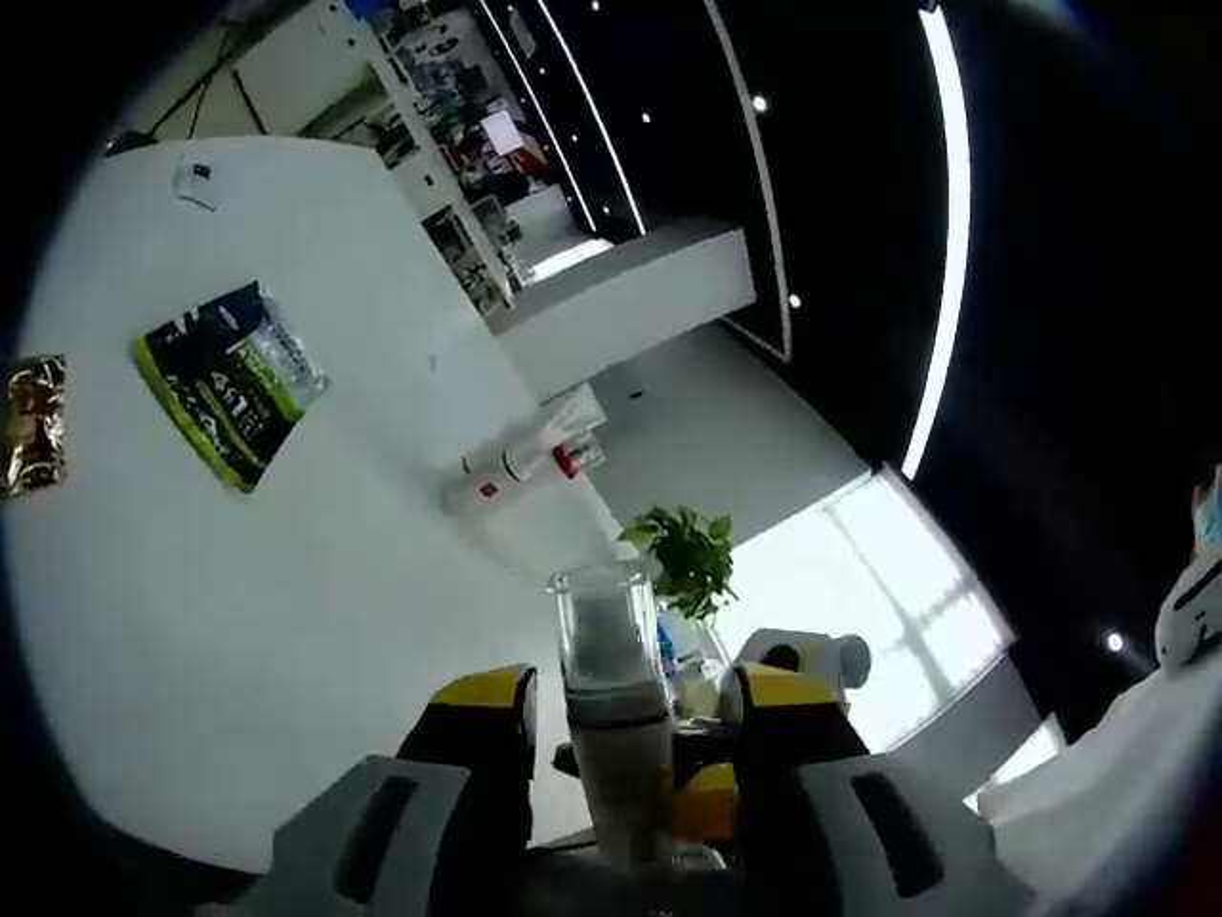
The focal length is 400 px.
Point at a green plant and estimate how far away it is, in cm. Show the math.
Pixel: (690, 549)
Edges: (662, 509), (720, 597)
Size in pixels = √((720 - 662)² + (597 - 509)²) = 105 px
True size ≈ 32.6 cm
Distance from the camera = focal length · true size / size in pixels = 400 · 32.6 / 105 = 124.2 cm
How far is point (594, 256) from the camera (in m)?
2.77
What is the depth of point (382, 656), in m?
0.19
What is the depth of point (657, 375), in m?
3.62
